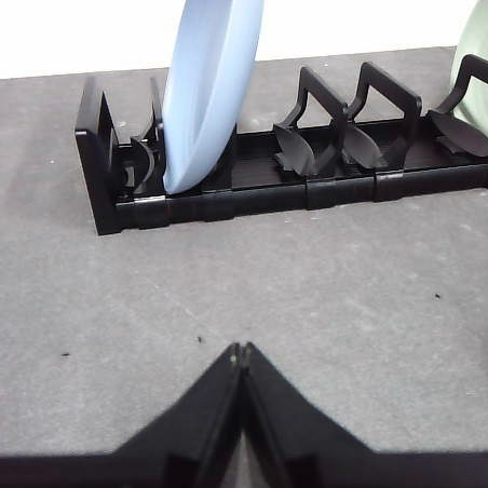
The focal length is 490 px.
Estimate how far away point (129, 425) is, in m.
0.23
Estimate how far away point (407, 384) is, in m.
0.25
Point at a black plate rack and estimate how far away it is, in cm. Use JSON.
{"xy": [287, 167], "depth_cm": 41.3}
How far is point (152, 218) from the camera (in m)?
0.36
